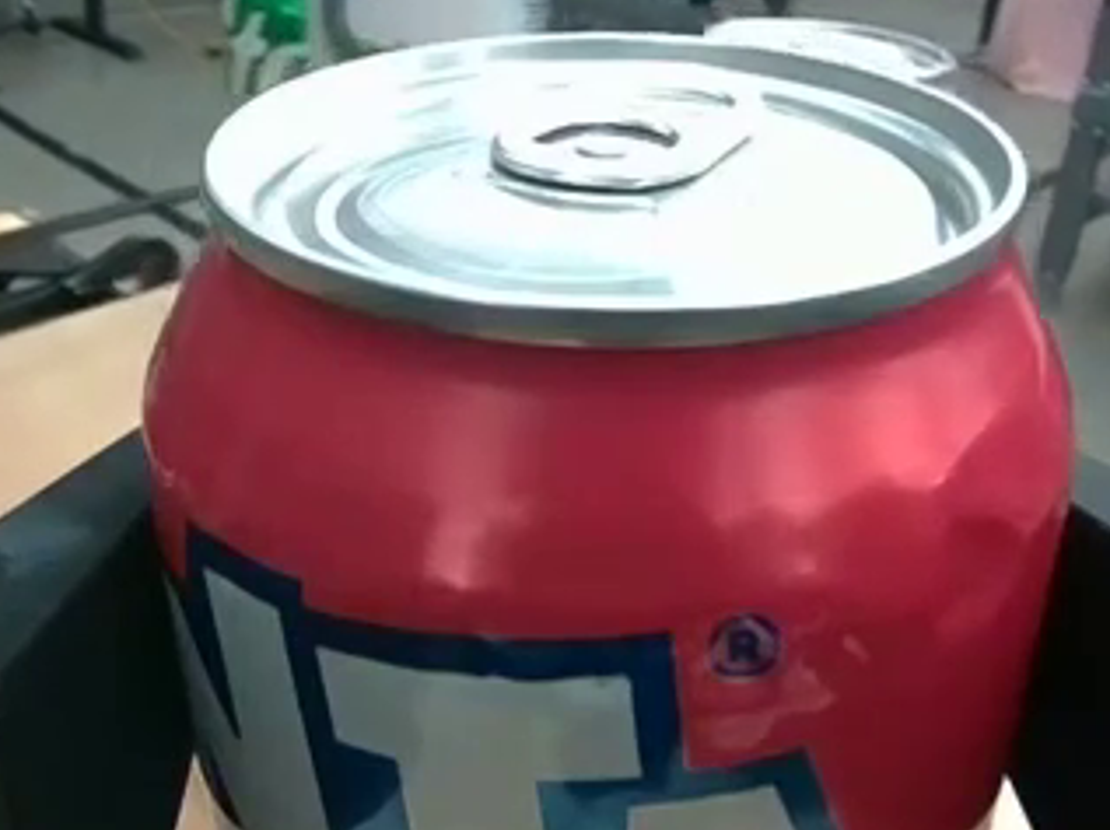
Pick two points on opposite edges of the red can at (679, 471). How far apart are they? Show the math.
Actual size: about 5.6 cm
Opposite edges: (159, 471), (1069, 471)
Apparent size = 1069 - 159 = 910 px
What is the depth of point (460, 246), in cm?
6.4
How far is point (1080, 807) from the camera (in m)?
0.08
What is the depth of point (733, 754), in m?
0.06
